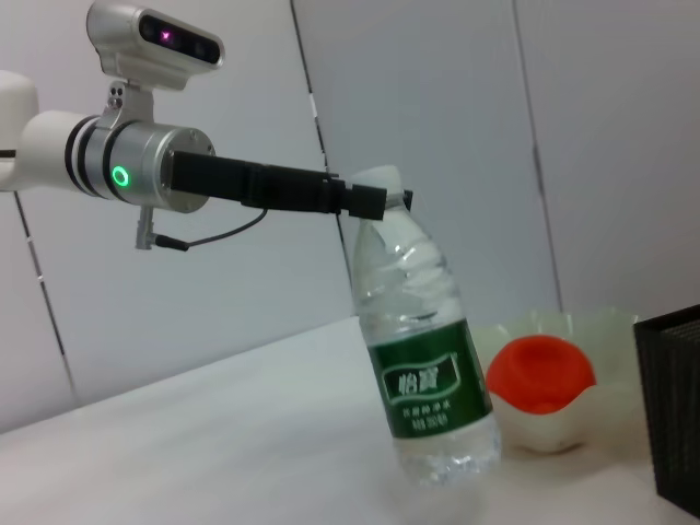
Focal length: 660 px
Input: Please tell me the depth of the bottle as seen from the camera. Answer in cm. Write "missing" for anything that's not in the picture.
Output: 36.2cm, roughly.
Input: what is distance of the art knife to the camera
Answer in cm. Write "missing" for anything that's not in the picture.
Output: missing
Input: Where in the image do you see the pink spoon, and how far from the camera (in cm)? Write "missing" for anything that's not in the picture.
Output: missing
